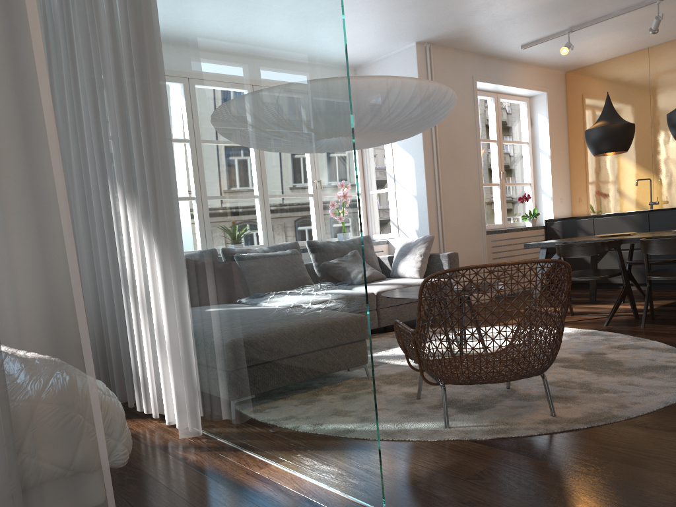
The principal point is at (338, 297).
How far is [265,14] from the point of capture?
1979 millimetres

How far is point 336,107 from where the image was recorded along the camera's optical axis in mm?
1758

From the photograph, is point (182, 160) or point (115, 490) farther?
point (182, 160)

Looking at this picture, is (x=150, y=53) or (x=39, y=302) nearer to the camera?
(x=39, y=302)

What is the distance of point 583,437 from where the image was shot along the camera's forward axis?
2324 mm

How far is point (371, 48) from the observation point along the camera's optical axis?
237 inches

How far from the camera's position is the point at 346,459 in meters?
1.95

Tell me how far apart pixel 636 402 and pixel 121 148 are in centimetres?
271

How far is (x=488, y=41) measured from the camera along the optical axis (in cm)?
612

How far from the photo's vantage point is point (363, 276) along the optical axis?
1761 mm

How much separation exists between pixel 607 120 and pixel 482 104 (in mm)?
49240

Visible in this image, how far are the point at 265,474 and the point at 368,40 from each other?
481 centimetres

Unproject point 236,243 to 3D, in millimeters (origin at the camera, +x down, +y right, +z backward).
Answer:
(-214, -405, -2332)

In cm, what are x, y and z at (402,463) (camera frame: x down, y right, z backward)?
(63, 25, -223)

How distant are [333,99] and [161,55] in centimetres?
111

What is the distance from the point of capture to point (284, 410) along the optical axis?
7.27ft

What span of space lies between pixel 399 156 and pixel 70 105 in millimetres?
3703

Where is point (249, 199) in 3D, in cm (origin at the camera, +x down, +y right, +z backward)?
(-37, -34, -221)

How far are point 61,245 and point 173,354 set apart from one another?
4.44 feet

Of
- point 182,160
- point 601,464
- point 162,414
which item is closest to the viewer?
point 601,464

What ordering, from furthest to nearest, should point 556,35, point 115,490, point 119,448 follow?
point 556,35
point 115,490
point 119,448

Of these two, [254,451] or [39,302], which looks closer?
[39,302]

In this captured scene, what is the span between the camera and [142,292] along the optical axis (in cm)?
289
